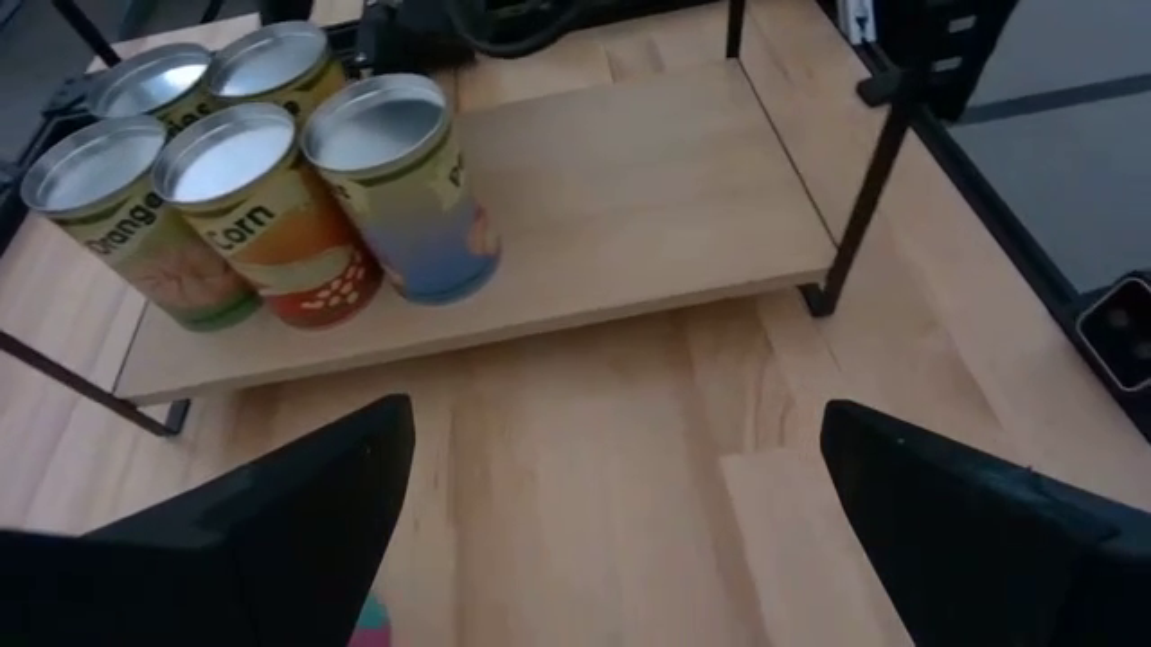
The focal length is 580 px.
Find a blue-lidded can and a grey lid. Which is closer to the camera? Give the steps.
Blue-lidded can: pixel (382, 146), depth ≈ 25.5 cm
Grey lid: pixel (157, 74), depth ≈ 31.7 cm
Comparison: 25.5 < 31.7
Closer to the camera: blue-lidded can
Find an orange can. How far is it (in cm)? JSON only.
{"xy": [238, 180], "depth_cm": 25.0}
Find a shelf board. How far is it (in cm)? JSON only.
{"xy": [637, 182], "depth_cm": 35.3}
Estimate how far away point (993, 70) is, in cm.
169.8
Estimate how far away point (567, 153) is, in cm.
37.8
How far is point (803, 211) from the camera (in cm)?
32.0
